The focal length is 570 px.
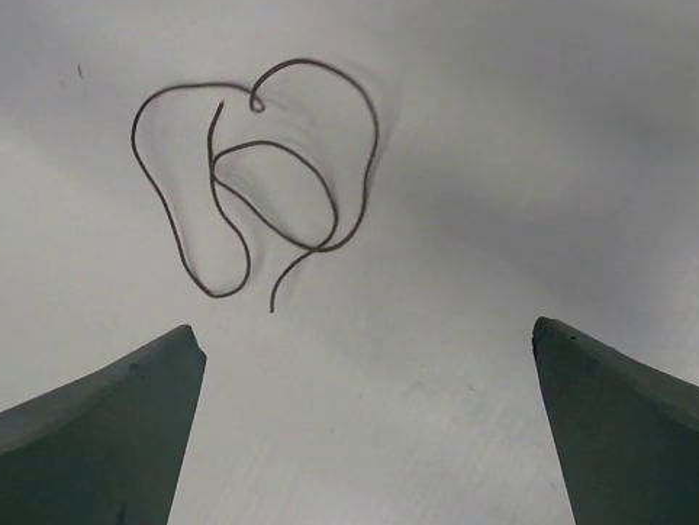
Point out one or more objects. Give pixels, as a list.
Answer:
- dark wire [271, 145]

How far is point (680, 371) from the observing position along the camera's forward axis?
0.196 metres

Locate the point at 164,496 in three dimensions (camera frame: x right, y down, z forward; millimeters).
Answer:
(-40, 51, 123)

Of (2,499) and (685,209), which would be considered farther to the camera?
(685,209)

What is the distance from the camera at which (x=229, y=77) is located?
25.9cm

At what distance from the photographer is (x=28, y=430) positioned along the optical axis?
8.3 centimetres

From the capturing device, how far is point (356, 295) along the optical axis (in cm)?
24.5

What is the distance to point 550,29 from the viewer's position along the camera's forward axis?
0.203 meters

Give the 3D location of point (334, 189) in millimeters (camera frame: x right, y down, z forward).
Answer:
(-6, -31, 244)

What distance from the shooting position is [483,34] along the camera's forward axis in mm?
212

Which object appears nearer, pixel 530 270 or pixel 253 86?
pixel 530 270

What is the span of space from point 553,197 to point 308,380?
133mm

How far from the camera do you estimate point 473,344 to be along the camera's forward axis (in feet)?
0.743

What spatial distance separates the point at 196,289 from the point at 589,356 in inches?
8.15

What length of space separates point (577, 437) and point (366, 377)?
13.6 cm

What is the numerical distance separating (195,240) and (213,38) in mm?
94

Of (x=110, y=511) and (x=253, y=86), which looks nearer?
(x=110, y=511)

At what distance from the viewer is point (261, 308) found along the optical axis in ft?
0.870
